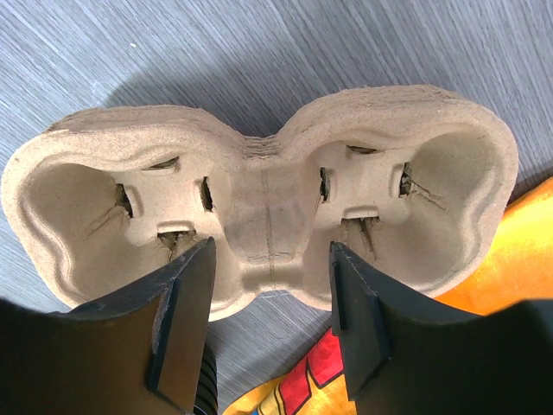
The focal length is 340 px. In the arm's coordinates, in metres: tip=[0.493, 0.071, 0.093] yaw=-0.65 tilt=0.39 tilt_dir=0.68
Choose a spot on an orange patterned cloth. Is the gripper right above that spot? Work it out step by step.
Orange patterned cloth: at (515, 272)
Spot straight below the gripper: (270, 243)
Offset right in the picture: about 0.176 m
Offset up in the picture: about -0.066 m
Picture right, in the arm's axes = (cos(yaw), sin(yaw)) = (cos(-0.65), sin(-0.65)) = (0.796, -0.605)
Picture up, in the arm's axes = (-sin(yaw), cos(yaw)) = (0.605, 0.796)
Move = offset right * picture right + offset up * picture up = 0.176 * (0.796, -0.605) + (-0.066) * (0.605, 0.796) = (0.100, -0.159) m
Goal = tip + move = (0.493, 0.071) + (0.100, -0.159) = (0.593, -0.088) m
Distance to move = sqrt(0.100^2 + (-0.159)^2) = 0.188 m
Lined up (within 0.02 m)? 0.188 >= 0.02, so no
